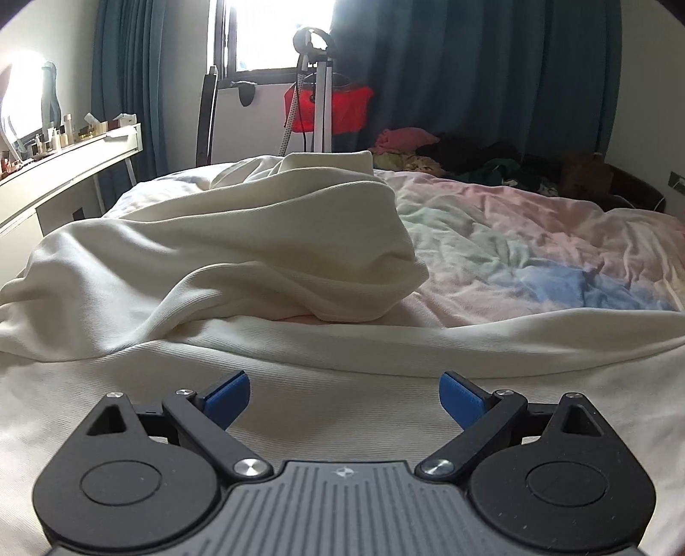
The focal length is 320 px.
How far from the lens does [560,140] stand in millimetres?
1415

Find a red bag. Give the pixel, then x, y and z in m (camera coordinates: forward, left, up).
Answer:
(349, 109), at (1.194, -0.011, 0.795)

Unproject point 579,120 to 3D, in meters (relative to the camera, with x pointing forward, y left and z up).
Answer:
(1.318, -1.400, 1.060)

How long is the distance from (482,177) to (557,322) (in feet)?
3.668

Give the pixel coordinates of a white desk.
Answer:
[64,171]

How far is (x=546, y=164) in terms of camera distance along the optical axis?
4.804 feet

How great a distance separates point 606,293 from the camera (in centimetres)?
36.4

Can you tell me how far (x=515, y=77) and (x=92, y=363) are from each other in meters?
1.989

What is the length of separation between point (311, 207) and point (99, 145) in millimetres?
1523

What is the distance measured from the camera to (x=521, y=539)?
0.035m

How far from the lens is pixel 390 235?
27.7cm

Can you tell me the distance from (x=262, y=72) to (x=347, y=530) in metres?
2.079

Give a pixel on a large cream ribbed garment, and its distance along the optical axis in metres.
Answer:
(239,257), 0.267 metres

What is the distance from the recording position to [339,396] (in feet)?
0.641

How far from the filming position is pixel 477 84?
4.372ft

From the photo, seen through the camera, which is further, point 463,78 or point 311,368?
point 463,78

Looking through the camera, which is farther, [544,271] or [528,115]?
[528,115]

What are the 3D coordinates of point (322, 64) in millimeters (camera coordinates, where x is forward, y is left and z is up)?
(948, 93, 852)

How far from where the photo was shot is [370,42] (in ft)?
4.152

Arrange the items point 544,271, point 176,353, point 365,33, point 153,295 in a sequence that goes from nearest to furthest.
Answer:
point 176,353 < point 153,295 < point 544,271 < point 365,33
